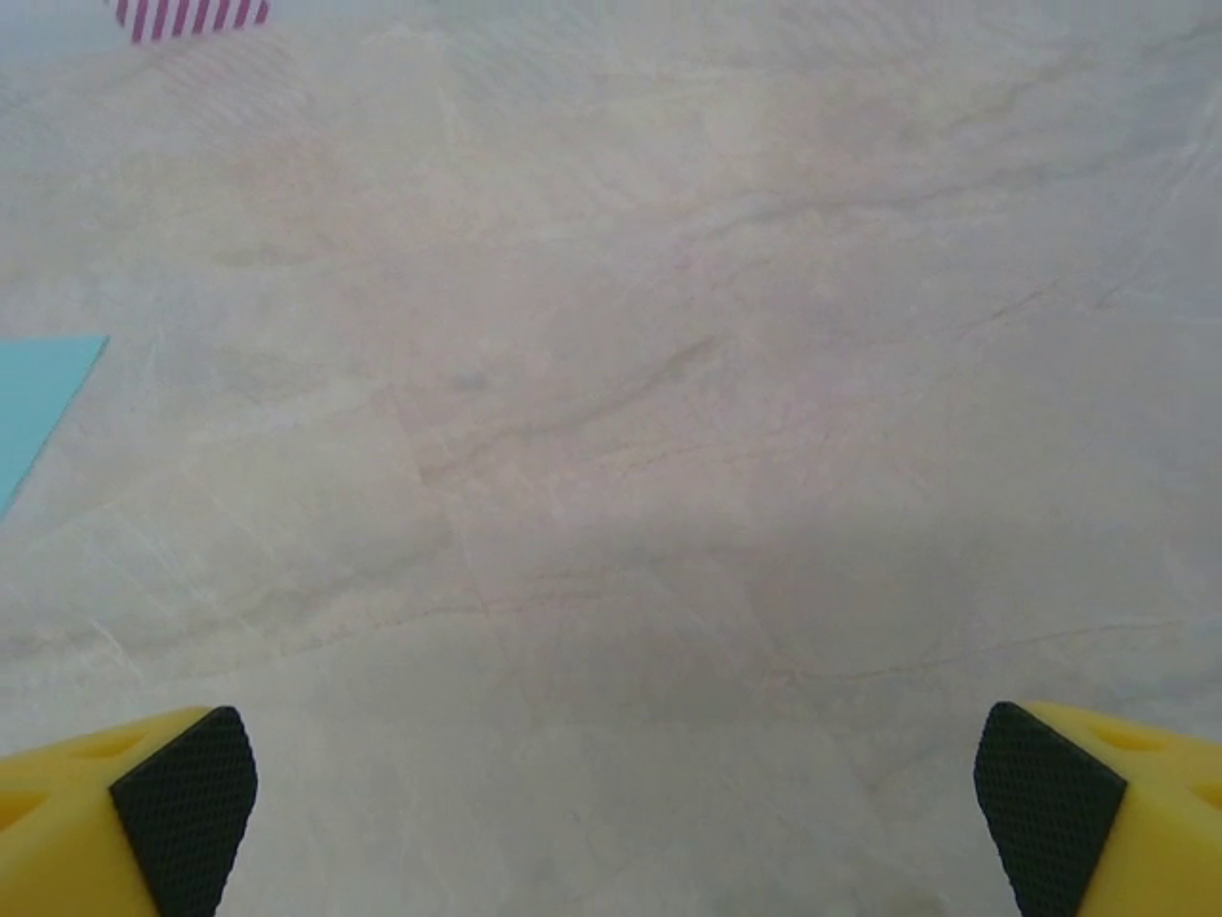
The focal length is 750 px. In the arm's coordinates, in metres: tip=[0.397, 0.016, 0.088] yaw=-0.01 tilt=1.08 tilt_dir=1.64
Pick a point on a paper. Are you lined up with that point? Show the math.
Paper: at (44, 371)
Where the gripper would land, going straight down: (666, 842)
Error right in the image ≈ -0.215 m
Error up in the image ≈ 0.156 m
Image right, in the arm's axes = (cos(yaw), sin(yaw)) = (cos(-0.01), sin(-0.01)) = (1.000, -0.010)
Image up, in the arm's axes = (-sin(yaw), cos(yaw)) = (0.010, 1.000)
Move = error right × image right + error up × image up = -0.215 × (1.000, -0.010) + 0.156 × (0.010, 1.000) = (-0.213, 0.158) m
Target = tip + move = (0.397, 0.016) + (-0.213, 0.158) = (0.184, 0.174) m
Distance to move = √((-0.213)² + 0.158²) = 0.265 m
Lined up (within 0.02 m)? 0.265 ≥ 0.02, so no
